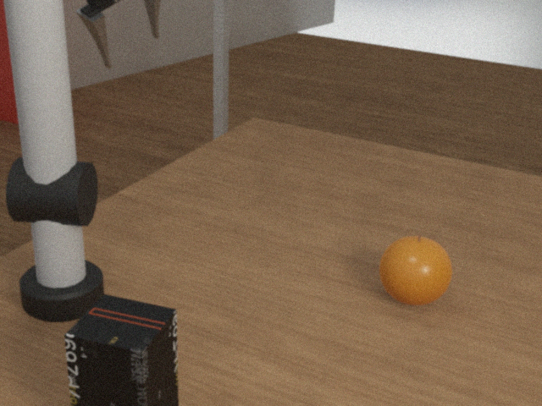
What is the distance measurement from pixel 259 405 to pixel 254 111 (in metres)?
3.17

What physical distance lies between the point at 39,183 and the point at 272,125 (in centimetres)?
72.2

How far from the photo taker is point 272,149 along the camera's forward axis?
1353 mm

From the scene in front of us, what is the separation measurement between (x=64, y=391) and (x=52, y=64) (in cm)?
31.5

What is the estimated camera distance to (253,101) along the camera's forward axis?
3988 millimetres

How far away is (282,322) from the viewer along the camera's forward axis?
866mm

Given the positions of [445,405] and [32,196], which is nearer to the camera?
[445,405]

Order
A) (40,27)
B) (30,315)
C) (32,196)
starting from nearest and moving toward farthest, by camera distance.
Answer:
1. (40,27)
2. (32,196)
3. (30,315)

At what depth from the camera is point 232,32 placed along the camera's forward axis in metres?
4.93

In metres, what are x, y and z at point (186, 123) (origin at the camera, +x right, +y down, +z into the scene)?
(-0.396, -0.376, 3.645)

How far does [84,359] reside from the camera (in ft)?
2.08

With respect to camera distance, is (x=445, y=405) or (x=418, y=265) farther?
(x=418, y=265)

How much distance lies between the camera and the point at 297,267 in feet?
3.21

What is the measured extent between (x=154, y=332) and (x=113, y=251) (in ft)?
1.26

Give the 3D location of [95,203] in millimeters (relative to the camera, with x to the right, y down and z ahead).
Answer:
(-194, 0, 856)

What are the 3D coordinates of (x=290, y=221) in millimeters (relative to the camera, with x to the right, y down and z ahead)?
(28, 26, 1098)

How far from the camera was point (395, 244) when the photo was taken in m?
0.90

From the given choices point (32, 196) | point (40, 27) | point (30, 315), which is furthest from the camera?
point (30, 315)

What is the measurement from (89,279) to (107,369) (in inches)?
9.95

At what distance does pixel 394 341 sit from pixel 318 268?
170 mm

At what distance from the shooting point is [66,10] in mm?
3894

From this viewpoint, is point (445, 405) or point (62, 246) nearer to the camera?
point (445, 405)

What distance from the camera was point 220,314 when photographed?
0.88m
